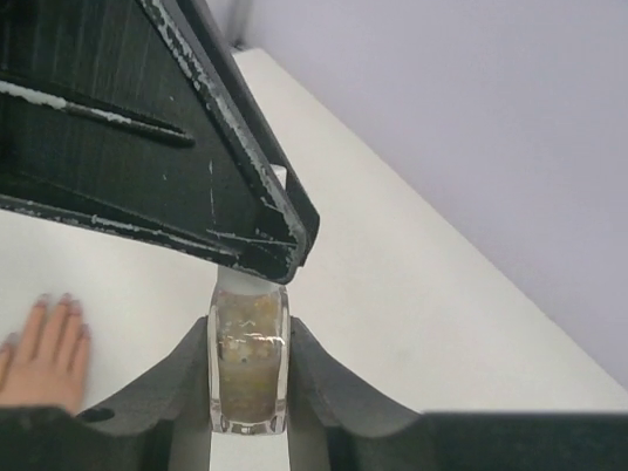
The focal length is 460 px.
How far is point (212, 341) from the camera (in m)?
0.114
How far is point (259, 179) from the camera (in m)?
0.099
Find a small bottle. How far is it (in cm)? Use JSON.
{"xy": [248, 314], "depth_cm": 11.3}
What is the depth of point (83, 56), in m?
0.093
